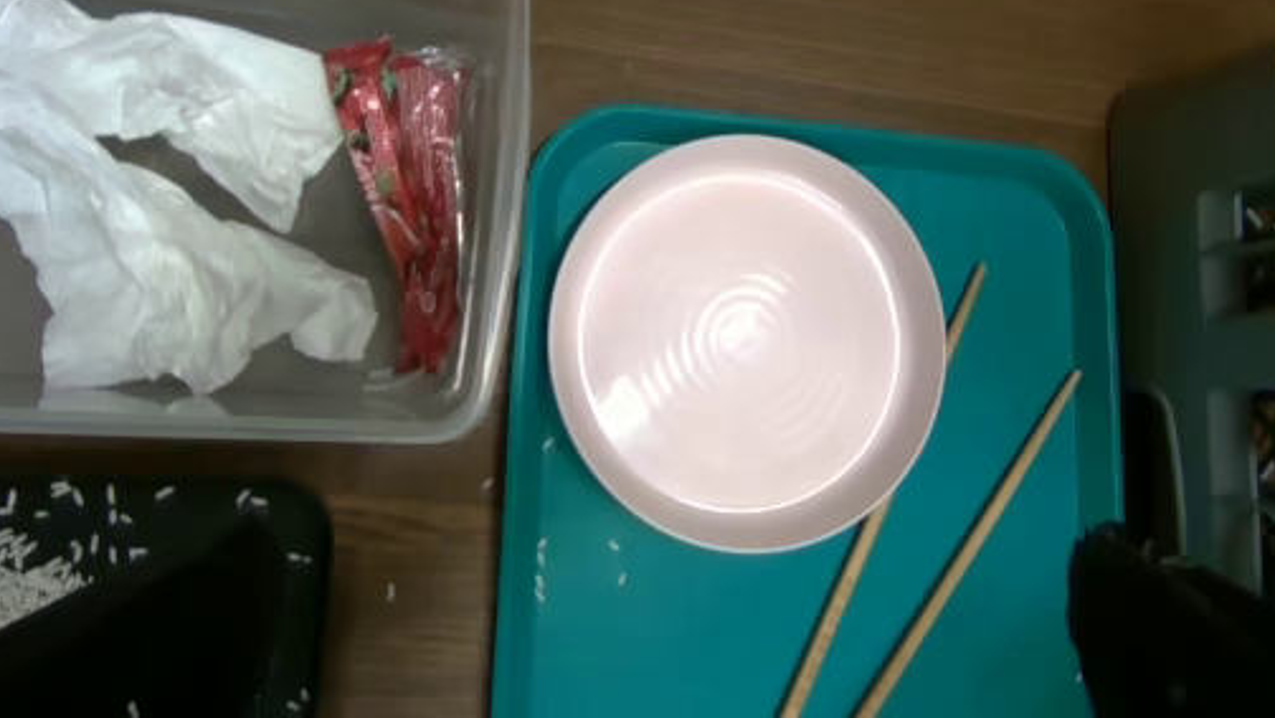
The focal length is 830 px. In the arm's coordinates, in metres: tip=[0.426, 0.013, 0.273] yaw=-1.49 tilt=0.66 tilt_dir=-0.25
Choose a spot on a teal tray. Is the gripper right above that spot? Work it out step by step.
Teal tray: at (675, 640)
Going straight down, the gripper lands at: (524, 441)
Offset right in the picture ≈ 0.068 m
Offset up in the picture ≈ -0.087 m
Picture right, in the arm's axes = (cos(yaw), sin(yaw)) = (cos(-1.49), sin(-1.49)) = (0.081, -0.997)
Picture up, in the arm's axes = (-sin(yaw), cos(yaw)) = (0.997, 0.081)
Move = offset right * picture right + offset up * picture up = 0.068 * (0.081, -0.997) + (-0.087) * (0.997, 0.081) = (-0.081, -0.075) m
Goal = tip + move = (0.426, 0.013) + (-0.081, -0.075) = (0.345, -0.062) m
Distance to move = sqrt((-0.081)^2 + (-0.075)^2) = 0.110 m
Lined up (within 0.02 m)? 0.110 >= 0.02, so no
